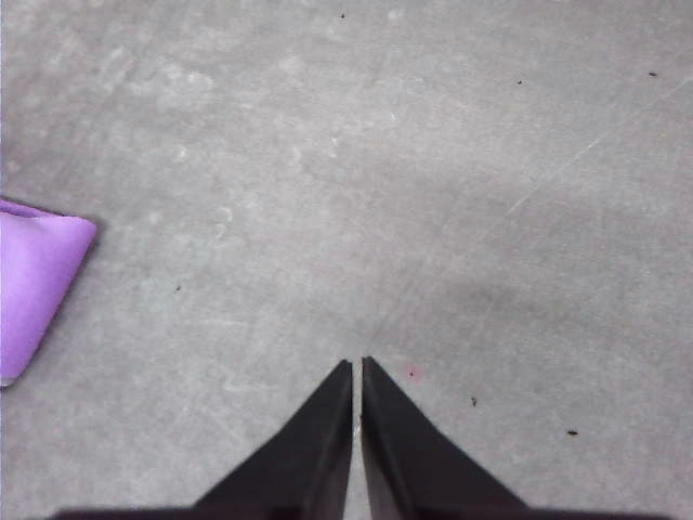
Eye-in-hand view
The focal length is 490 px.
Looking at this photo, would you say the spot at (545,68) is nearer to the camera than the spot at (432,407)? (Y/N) N
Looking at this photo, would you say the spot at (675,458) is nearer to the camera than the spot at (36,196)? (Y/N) Y
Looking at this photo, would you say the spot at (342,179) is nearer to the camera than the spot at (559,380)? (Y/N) N
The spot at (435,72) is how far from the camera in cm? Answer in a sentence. The spot at (435,72) lies at roughly 35.4 cm from the camera.
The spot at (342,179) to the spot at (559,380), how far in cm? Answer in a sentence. The distance of the spot at (342,179) from the spot at (559,380) is about 18.2 cm.
